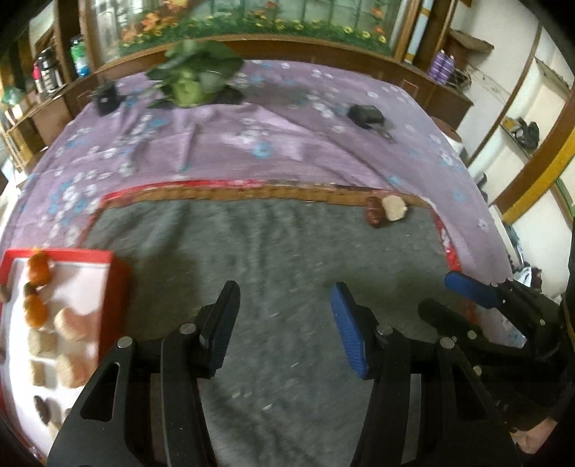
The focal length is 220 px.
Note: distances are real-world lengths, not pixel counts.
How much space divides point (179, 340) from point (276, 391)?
0.315ft

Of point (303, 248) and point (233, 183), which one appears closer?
point (303, 248)

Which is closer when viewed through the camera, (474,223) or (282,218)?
(282,218)

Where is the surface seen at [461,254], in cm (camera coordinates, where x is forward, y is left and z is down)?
(19.9, -20.9, 2.4)

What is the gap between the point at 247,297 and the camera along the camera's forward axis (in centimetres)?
15.9

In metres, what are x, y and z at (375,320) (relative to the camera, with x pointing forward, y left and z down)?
(0.084, -0.039, 0.037)

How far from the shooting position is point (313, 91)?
1.182 feet

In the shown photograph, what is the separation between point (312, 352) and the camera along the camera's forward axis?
5.63 inches

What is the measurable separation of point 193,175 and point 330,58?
1203 mm

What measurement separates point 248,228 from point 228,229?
0.02 meters

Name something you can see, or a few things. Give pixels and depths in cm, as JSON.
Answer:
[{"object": "dark red fruit", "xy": [373, 213], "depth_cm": 19.5}, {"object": "grey mat", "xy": [273, 259], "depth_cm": 17.6}, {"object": "red-rimmed white tray", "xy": [111, 284], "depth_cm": 12.0}]

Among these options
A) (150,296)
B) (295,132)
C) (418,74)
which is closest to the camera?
(150,296)

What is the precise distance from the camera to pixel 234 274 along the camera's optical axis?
166 millimetres

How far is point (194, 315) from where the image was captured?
0.15 metres

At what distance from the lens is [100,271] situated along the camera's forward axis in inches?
5.63

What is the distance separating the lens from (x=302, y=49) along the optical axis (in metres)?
0.86

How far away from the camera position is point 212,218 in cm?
18.6

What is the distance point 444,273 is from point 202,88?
1.254 ft
